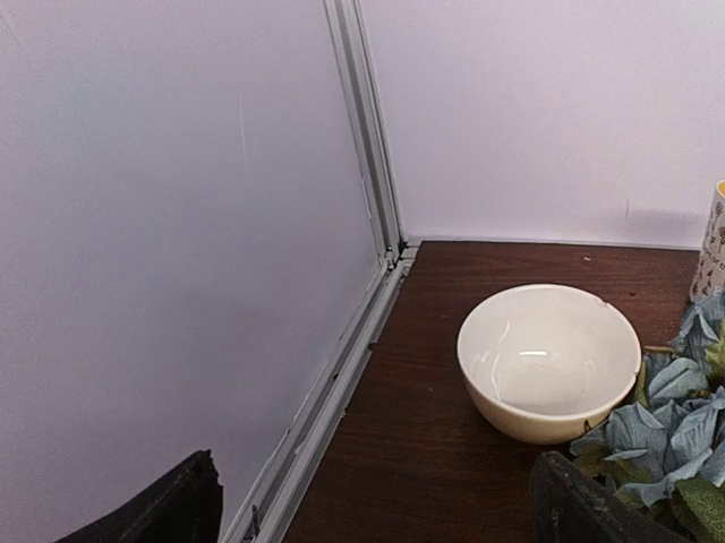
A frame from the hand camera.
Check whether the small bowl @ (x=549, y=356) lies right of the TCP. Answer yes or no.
yes

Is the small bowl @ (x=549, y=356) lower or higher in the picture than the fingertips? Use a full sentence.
The small bowl @ (x=549, y=356) is higher in the picture.

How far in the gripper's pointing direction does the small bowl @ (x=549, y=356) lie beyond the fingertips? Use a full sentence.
Along where the gripper points, the separation between its tips and the small bowl @ (x=549, y=356) is 6 inches.

